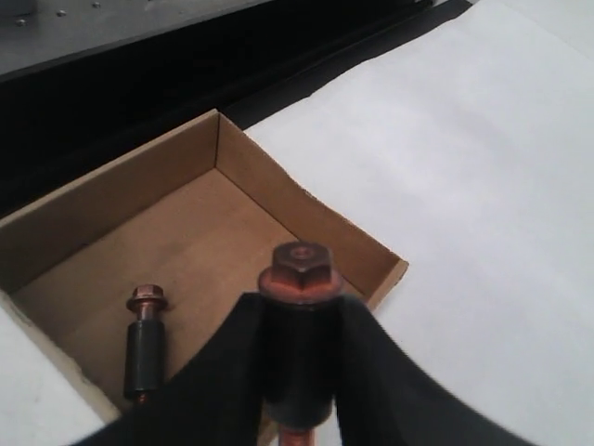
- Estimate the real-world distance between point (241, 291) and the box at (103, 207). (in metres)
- 0.089m
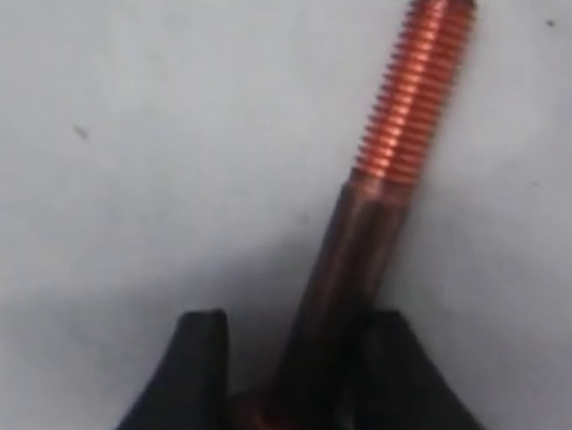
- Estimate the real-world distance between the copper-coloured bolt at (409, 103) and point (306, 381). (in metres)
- 0.039m
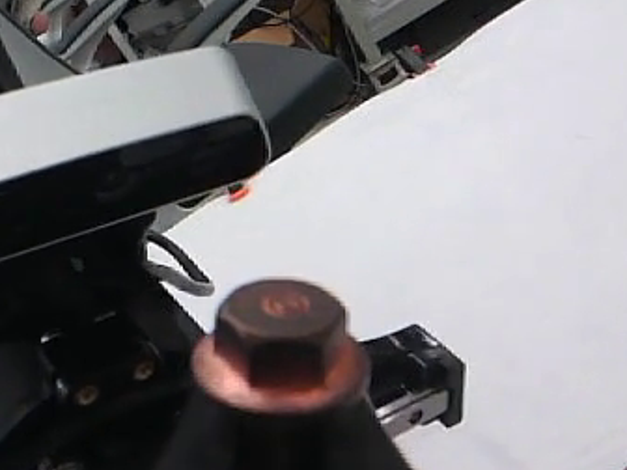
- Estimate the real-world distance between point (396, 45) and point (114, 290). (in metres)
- 2.293m
